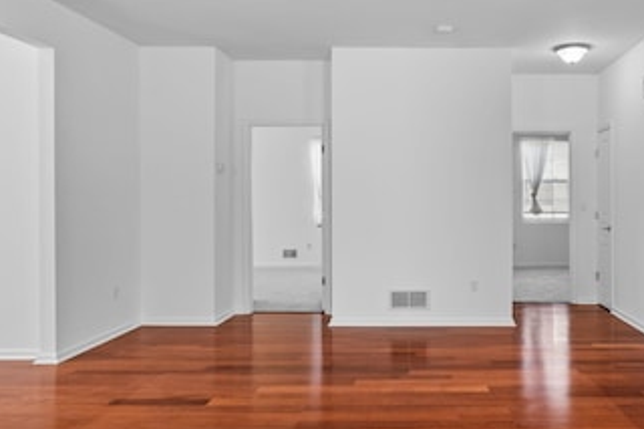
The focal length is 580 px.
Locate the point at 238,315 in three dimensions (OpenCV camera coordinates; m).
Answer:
(-0.88, 1.12, 6.95)

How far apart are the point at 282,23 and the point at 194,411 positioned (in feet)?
10.7

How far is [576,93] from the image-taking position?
671 cm

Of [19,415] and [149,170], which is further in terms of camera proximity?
[149,170]

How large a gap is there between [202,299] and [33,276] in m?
1.63

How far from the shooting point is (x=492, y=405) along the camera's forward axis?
3.56 m

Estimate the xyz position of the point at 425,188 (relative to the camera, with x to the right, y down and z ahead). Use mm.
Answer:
(1100, -276, 5976)

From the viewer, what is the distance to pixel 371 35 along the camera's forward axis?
5518 mm

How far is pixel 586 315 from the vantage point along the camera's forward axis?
6.09 meters

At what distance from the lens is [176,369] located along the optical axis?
4831 millimetres

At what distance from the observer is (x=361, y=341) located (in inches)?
214

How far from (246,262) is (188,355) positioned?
192 cm

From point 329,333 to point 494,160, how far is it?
2.41 m

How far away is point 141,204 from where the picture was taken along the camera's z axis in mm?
6546

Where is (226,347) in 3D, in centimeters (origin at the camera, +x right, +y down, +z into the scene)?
(-79, 117, 548)

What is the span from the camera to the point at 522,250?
1045 cm

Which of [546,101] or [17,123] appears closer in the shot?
[17,123]

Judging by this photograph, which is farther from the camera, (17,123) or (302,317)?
(302,317)

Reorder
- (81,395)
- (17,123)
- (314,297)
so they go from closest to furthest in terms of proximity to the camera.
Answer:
(81,395) < (17,123) < (314,297)

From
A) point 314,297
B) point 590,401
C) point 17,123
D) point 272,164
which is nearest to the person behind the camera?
point 590,401

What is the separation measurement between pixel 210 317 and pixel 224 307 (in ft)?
0.94

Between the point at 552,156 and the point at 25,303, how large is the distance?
8.69 metres

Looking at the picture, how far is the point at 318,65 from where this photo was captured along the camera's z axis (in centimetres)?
678
